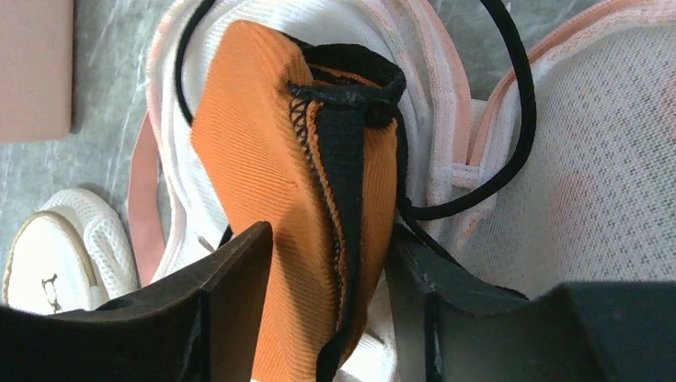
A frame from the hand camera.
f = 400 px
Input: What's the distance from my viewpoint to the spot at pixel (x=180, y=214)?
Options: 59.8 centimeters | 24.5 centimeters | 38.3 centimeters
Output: 24.5 centimeters
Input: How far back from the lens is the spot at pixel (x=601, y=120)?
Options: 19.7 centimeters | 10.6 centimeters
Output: 10.6 centimeters
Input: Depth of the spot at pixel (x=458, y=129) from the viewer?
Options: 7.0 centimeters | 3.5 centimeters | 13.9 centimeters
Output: 13.9 centimeters
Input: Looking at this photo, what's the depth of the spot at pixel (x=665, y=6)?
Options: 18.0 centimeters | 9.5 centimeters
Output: 9.5 centimeters
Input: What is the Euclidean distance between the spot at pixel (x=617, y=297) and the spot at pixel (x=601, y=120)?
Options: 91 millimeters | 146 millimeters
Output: 91 millimeters
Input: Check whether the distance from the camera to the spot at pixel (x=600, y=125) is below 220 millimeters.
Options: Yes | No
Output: Yes
